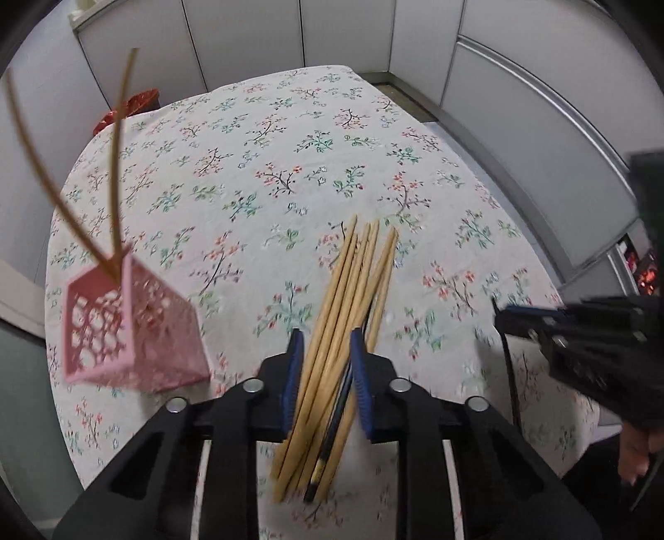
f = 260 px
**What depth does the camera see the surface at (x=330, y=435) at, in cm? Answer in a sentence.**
The camera is 15.8 centimetres from the surface at (x=330, y=435).

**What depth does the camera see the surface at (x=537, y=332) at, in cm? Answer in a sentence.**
The camera is 11.0 centimetres from the surface at (x=537, y=332).

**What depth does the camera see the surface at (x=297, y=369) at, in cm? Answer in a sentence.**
The camera is 9.6 centimetres from the surface at (x=297, y=369).

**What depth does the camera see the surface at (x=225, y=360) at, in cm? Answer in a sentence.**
The camera is 18.8 centimetres from the surface at (x=225, y=360).

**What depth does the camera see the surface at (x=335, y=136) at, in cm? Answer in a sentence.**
The camera is 29.8 centimetres from the surface at (x=335, y=136).

